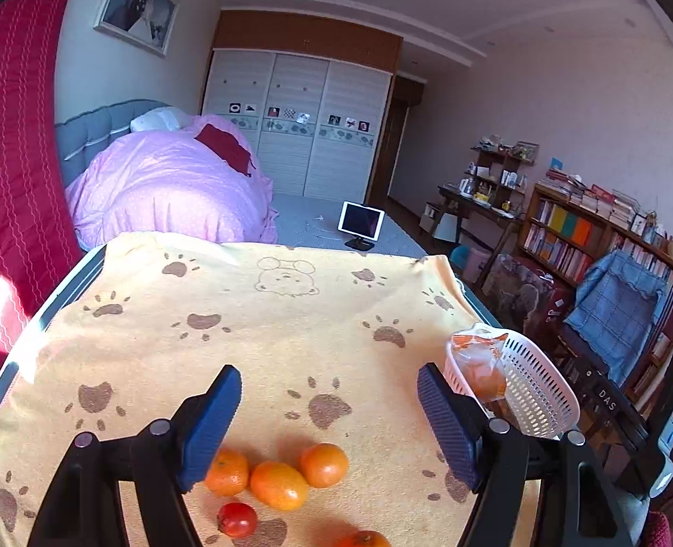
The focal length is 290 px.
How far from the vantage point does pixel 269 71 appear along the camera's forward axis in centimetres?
296.5

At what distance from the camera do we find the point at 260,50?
280.4 centimetres

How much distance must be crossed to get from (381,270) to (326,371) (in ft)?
0.94

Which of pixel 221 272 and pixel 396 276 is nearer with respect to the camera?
pixel 221 272

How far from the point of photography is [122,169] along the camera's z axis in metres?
0.97

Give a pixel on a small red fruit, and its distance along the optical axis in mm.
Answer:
[236,519], 136 mm

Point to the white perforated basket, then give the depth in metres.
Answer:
(540, 395), 0.282 metres

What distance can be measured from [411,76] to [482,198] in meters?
3.49

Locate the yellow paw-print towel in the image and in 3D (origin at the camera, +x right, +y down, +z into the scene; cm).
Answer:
(257, 320), at (-10.0, 5.8, 35.3)

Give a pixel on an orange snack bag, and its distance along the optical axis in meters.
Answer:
(483, 369), 0.263 meters

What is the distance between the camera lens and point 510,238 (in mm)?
2281

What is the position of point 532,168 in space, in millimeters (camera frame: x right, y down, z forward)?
(1865, -1025, 2184)

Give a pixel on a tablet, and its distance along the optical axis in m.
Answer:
[362, 219], 1.571 m

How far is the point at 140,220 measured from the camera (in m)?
0.85

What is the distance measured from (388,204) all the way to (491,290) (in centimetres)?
329.3

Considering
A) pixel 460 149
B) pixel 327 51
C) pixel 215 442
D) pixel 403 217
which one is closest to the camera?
pixel 215 442

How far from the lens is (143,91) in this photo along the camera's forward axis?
5.248 feet

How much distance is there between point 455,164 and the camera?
11.411 feet

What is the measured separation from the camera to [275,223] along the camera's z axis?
5.812 ft

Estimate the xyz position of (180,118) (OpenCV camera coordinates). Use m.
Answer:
(-1.114, -1.147, 1.673)

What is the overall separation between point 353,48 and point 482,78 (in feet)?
5.67

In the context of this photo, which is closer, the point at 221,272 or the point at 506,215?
the point at 221,272

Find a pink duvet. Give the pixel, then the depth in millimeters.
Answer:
(167,192), 873 millimeters
